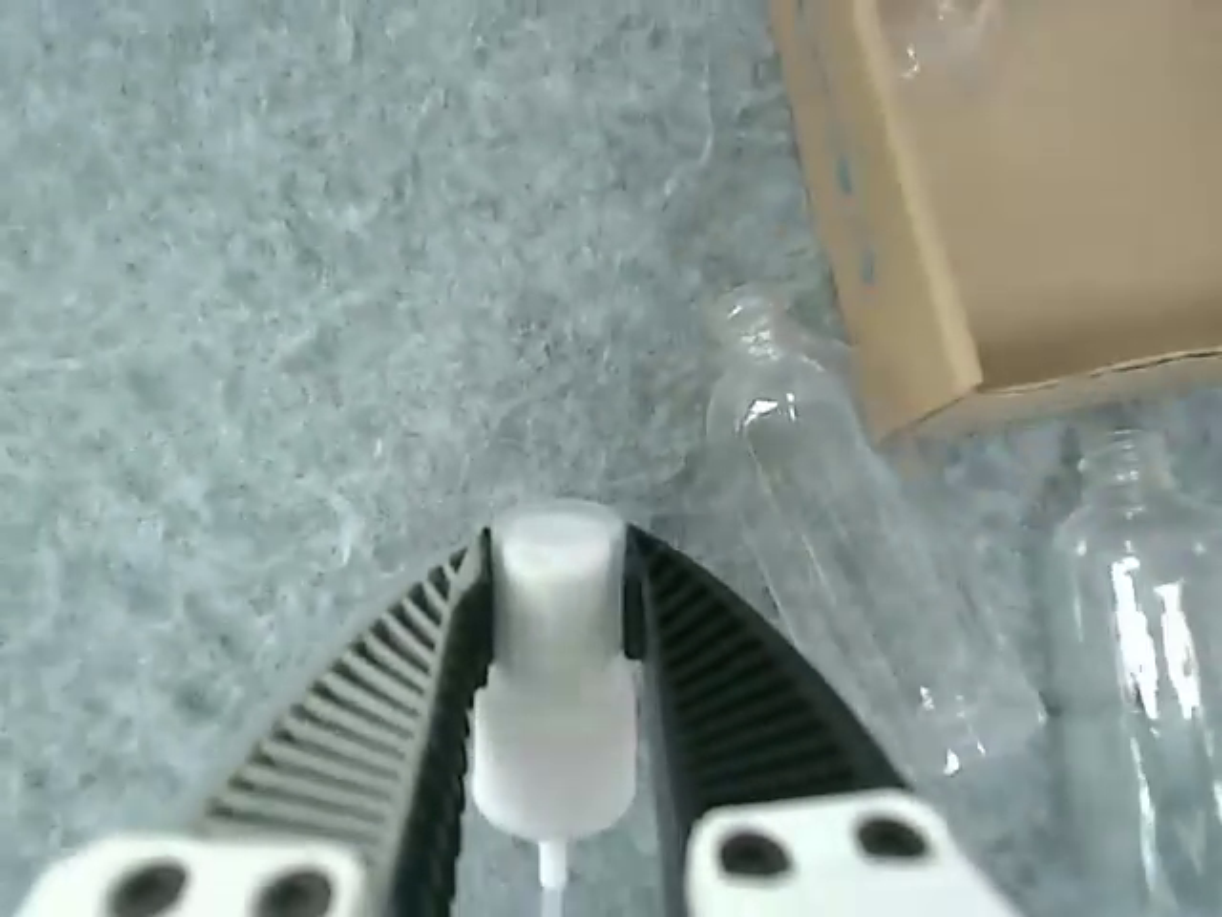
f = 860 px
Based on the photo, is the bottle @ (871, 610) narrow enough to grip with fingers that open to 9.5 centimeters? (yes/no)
yes
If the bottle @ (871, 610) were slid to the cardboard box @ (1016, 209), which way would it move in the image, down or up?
up
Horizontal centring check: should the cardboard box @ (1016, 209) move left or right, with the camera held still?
left
